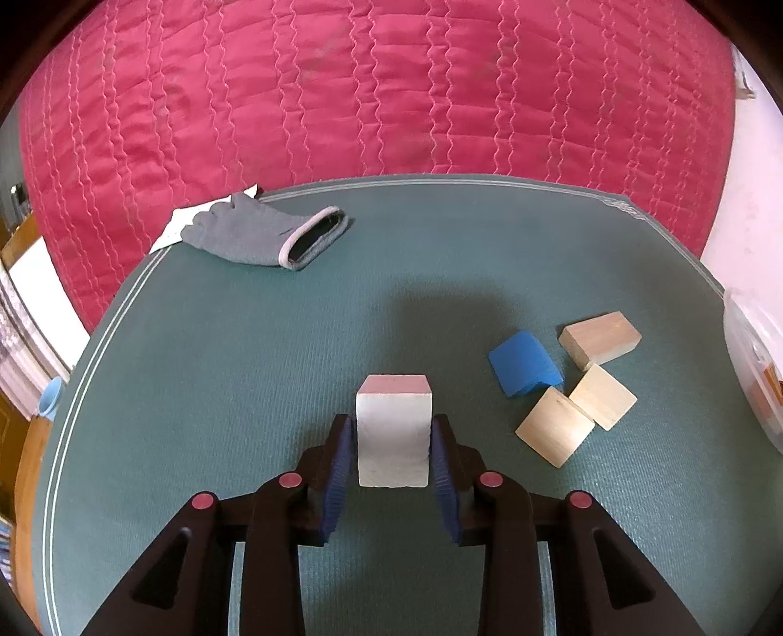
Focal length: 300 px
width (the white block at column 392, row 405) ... 1.1 inches.
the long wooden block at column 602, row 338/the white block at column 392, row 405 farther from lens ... The long wooden block.
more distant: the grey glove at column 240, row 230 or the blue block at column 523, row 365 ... The grey glove.
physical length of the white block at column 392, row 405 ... 1.8 inches.
